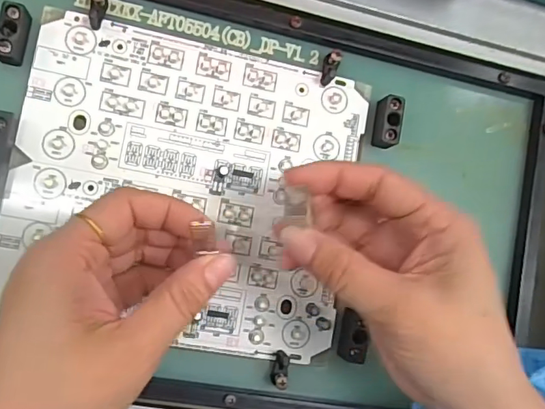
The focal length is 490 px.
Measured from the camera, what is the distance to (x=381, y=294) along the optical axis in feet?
0.669

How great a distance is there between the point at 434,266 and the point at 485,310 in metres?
0.026

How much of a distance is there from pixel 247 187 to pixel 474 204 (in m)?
0.144

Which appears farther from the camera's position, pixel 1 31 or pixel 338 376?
pixel 338 376

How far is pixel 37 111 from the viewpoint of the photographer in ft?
0.881

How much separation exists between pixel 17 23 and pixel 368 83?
0.206 meters

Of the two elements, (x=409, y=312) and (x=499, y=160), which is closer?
(x=409, y=312)

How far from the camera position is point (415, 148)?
1.054 feet

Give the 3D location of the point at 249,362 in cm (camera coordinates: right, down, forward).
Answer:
(-1.4, 9.5, 29.4)

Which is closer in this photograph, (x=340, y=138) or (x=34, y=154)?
(x=34, y=154)

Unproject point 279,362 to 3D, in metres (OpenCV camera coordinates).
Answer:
(0.004, 0.092, 0.288)

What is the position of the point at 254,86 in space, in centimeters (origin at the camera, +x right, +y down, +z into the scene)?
(-1.1, -7.1, 29.8)

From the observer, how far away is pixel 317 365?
29.7cm

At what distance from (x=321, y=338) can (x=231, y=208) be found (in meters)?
0.095

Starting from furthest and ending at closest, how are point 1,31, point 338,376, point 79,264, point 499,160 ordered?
point 499,160 → point 338,376 → point 1,31 → point 79,264

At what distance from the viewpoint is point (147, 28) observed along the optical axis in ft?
0.941

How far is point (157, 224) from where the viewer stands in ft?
0.717

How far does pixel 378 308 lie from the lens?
204 millimetres

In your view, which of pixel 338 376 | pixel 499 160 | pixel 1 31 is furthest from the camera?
pixel 499 160

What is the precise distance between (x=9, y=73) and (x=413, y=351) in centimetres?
25.1

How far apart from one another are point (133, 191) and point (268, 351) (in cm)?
13.3

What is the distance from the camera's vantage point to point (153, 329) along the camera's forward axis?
0.188 meters

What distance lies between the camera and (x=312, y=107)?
0.306 m
